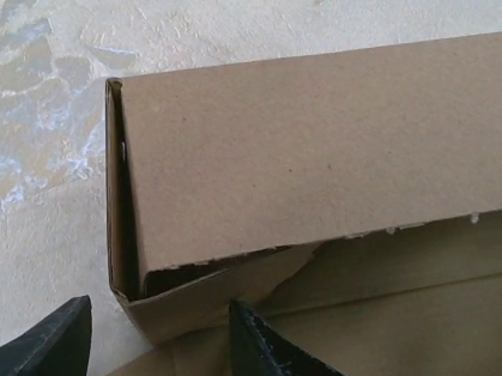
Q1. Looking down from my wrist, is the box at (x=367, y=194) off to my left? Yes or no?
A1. no

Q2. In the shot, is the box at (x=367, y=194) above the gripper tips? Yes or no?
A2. yes

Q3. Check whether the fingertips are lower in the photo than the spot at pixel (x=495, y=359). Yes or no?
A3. no

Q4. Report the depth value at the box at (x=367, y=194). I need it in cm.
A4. approximately 9.5 cm

